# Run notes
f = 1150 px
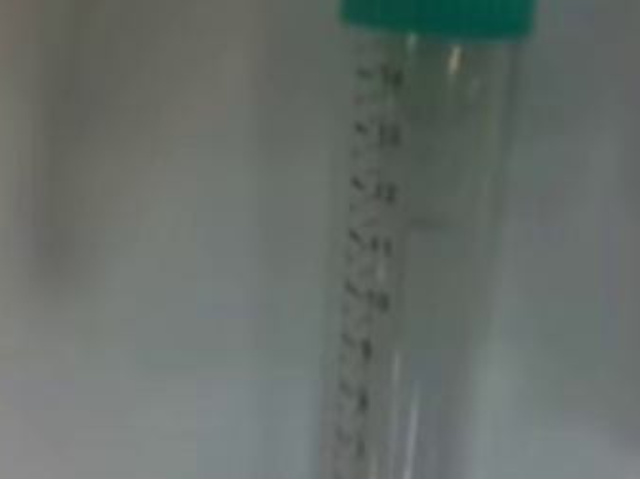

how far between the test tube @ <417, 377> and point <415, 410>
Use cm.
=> 0.5 centimeters
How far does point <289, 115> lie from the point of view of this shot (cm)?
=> 14.3 centimeters
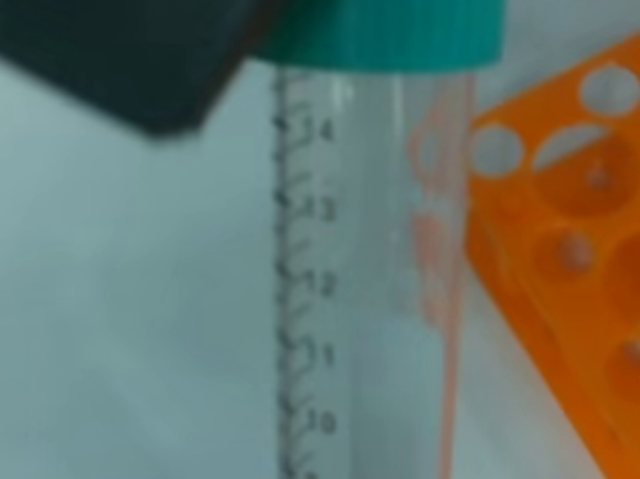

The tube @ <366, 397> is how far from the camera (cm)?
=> 9.6 centimeters
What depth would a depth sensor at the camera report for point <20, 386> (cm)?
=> 36.7 centimeters
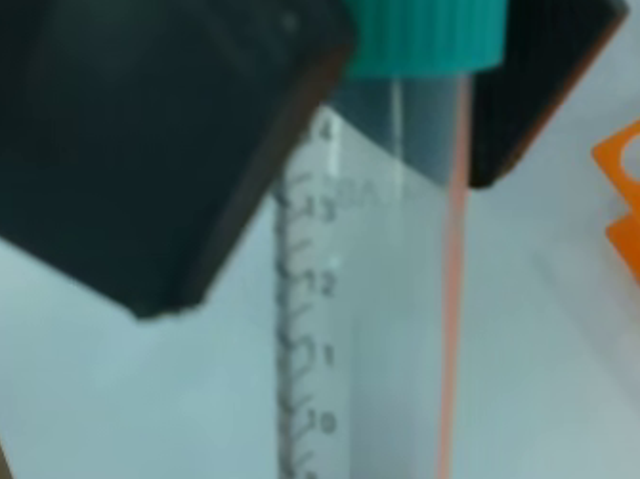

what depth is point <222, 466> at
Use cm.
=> 36.8 centimeters
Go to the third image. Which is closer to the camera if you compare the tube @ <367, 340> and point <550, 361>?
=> the tube @ <367, 340>
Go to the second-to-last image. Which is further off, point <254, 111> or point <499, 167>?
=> point <254, 111>
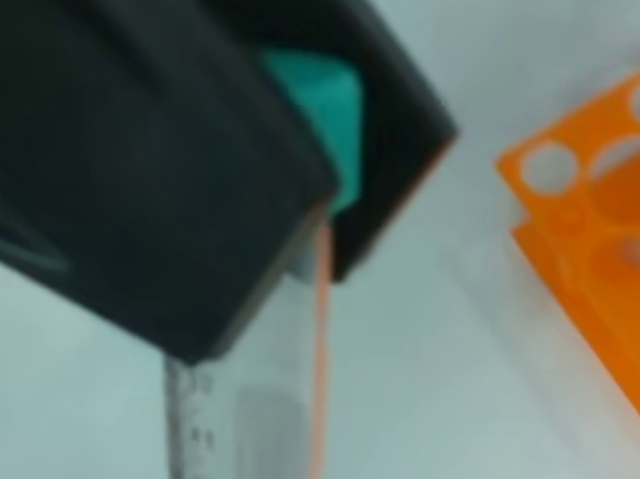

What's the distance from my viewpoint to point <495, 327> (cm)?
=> 37.6 centimeters
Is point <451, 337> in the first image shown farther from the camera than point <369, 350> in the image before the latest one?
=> yes
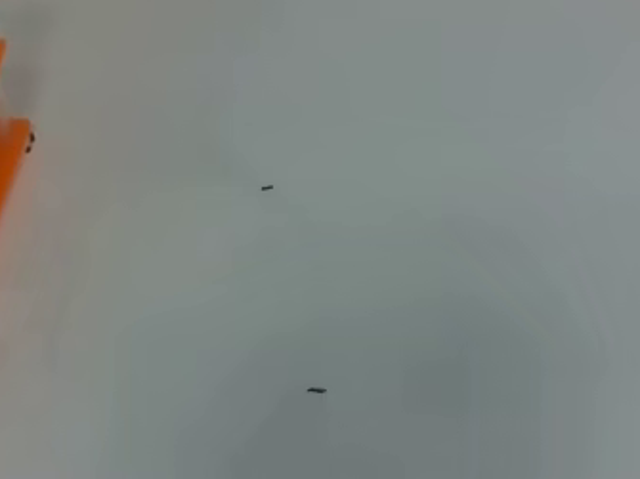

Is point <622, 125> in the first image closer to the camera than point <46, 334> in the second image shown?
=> yes
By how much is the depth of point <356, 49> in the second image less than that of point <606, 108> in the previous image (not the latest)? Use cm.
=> 23.3 centimeters
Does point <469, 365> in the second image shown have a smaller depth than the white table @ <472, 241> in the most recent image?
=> yes
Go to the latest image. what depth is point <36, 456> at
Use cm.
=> 44.6 centimeters
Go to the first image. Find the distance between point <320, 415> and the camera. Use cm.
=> 15.0 centimeters
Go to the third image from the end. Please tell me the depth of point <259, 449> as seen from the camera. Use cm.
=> 36.6 centimeters
